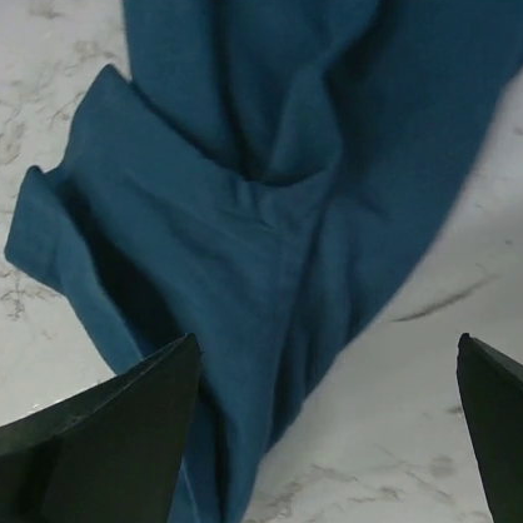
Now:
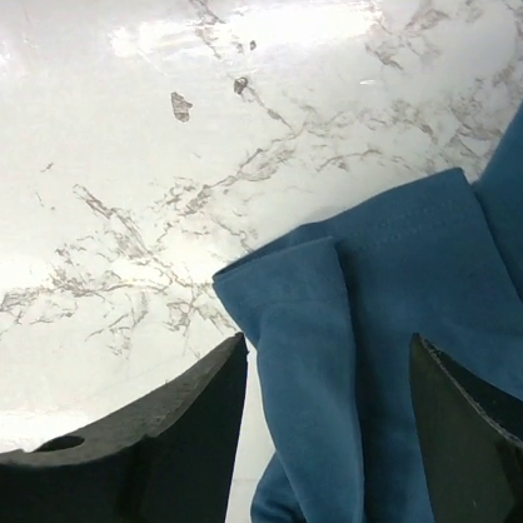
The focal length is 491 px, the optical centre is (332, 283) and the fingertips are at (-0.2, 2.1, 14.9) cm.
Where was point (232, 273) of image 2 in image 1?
[9, 239]
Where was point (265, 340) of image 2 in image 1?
[66, 286]
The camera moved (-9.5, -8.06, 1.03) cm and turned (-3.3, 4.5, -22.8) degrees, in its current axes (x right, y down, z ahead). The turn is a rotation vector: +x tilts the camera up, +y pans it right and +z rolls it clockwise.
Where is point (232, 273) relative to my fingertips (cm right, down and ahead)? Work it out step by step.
Match in image 1: (9, 239)
Lens distortion: small
Without the rotation = (9, 239) rotated by (3.3, -4.5, 22.8) degrees = (-2, 69)
Disparity in x = -2 - 232 = -234 px
Pixels from centre = -2 - 332 = -334 px
Depth = (focal length * move right - pixels from centre * move ahead) / disparity = (491 * (-9.5) - (-334) * 1.03) / (-234) = (-4664.5 - (-344.02)) / (-234) = -4320.48 / (-234) = 18.5 cm
Right of the camera = (x - centre x) * depth / focal length = (232 - 332) * 18.5 / 491 = -3.8 cm
Down from the camera = (y - centre y) * depth / focal length = (273 - 283) * 18.5 / 491 = -0.4 cm
Offset = (right, down, depth) - fingertips = (-3.8, -0.4, 18.5) - (-0.2, 2.1, 14.9) = (-3.6, -2.5, 3.6) cm
Is that point where the fingertips would close? no
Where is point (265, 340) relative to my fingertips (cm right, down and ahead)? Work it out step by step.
Match in image 1: (66, 286)
Lens distortion: small
Without the rotation = (66, 286) rotated by (3.3, -4.5, 22.8) degrees = (39, 141)
Disparity in x = 39 - 265 = -226 px
Pixels from centre = 39 - 332 = -293 px
Depth = (focal length * move right - pixels from centre * move ahead) / disparity = (491 * (-9.5) - (-293) * 1.03) / (-226) = (-4664.5 - (-301.79)) / (-226) = -4362.71 / (-226) = 19.3 cm
Right of the camera = (x - centre x) * depth / focal length = (265 - 332) * 19.3 / 491 = -2.6 cm
Down from the camera = (y - centre y) * depth / focal length = (340 - 283) * 19.3 / 491 = 2.2 cm
Offset = (right, down, depth) - fingertips = (-2.6, 2.2, 19.3) - (-0.2, 2.1, 14.9) = (-2.4, 0.1, 4.4) cm
Is that point where the fingertips would close? no
